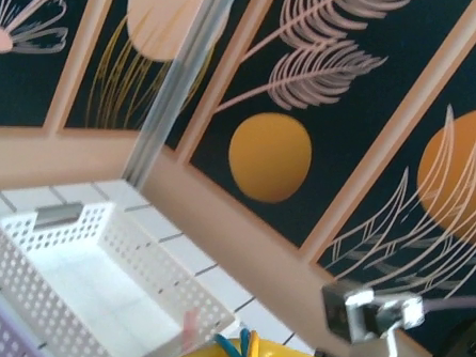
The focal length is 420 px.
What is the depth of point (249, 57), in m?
0.832
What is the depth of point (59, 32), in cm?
62.4
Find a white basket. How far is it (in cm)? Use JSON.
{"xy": [74, 267], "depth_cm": 63.3}
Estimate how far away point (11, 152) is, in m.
0.689
